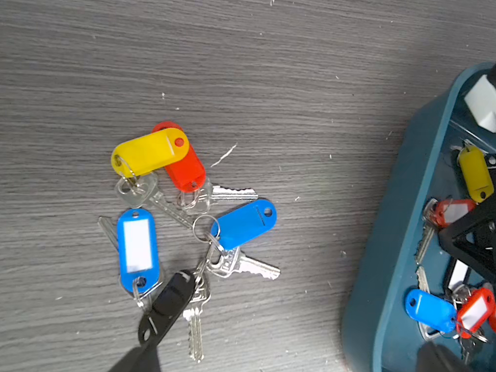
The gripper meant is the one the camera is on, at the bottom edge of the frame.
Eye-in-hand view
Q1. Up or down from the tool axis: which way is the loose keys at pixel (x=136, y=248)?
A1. In the end effector's frame, the vertical direction toward the loose keys at pixel (x=136, y=248) is down.

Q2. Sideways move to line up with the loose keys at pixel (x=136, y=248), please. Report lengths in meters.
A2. 0.090 meters to the left, more or less.

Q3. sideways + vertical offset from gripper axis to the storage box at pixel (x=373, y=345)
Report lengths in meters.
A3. You'd move 0.051 meters to the right and 0.070 meters down.

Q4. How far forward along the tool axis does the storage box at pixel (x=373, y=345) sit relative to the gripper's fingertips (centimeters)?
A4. 6.1 centimeters forward.

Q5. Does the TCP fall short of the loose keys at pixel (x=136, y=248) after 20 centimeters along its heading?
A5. No.

